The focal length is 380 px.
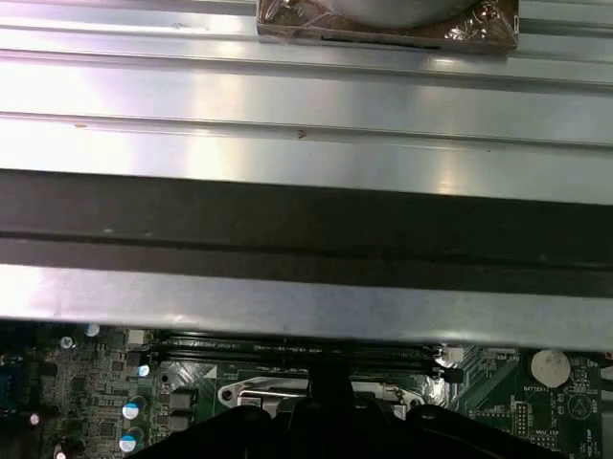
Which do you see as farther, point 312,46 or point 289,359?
point 312,46

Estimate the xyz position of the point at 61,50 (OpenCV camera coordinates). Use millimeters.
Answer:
(-149, -113, 231)

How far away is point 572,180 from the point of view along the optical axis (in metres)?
0.230

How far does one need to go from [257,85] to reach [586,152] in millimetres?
208

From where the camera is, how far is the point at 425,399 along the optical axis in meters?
0.189

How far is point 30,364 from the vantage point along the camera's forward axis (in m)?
0.188

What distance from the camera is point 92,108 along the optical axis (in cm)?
22.9

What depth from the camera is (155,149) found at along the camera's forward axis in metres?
0.230

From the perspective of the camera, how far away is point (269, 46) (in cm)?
23.4

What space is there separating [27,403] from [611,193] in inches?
13.53

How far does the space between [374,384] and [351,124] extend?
0.489ft

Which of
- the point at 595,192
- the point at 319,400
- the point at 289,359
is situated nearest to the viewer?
the point at 319,400

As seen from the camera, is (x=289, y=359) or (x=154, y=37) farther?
(x=154, y=37)

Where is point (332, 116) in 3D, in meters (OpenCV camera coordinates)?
(0.018, -0.072, 0.233)

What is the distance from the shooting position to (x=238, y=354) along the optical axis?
188 millimetres

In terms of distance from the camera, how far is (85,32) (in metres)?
0.233

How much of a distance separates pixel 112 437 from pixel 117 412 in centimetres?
1.2

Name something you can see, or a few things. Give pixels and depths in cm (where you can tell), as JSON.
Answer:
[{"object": "battery", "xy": [551, 363], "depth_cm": 18.7}, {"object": "case wall", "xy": [306, 230]}]
